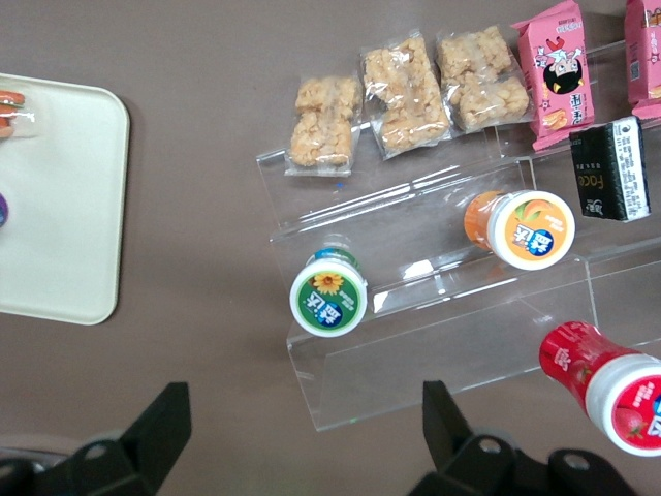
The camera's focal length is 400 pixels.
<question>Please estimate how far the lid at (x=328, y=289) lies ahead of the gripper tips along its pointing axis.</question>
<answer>about 128 mm</answer>
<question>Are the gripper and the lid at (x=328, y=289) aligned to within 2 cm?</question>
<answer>yes</answer>
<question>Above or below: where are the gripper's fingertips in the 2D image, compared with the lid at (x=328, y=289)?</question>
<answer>below</answer>
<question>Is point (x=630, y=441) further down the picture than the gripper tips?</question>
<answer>yes</answer>
